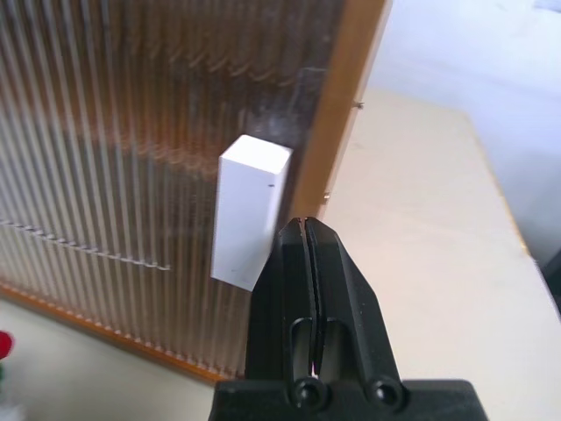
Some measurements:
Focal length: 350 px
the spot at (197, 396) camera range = 212 mm
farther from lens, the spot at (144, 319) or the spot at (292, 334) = the spot at (144, 319)
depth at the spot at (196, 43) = 110 mm
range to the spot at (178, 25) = 108 mm
